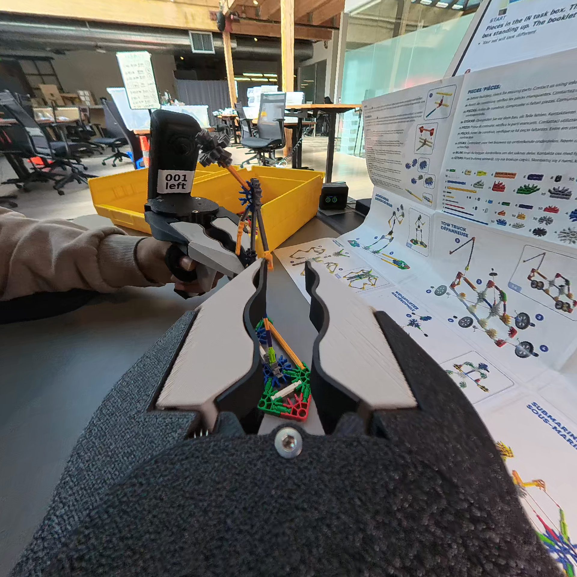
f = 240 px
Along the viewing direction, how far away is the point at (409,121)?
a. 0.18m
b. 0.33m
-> b. 0.33m
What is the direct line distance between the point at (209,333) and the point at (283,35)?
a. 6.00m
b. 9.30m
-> a. 6.00m
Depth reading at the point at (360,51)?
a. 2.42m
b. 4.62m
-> b. 4.62m
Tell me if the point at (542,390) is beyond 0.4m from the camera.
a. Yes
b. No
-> b. No
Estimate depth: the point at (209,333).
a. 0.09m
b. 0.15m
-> a. 0.09m
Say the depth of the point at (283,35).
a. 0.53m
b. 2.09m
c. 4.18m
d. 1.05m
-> c. 4.18m
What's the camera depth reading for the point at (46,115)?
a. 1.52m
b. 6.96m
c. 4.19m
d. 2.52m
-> c. 4.19m
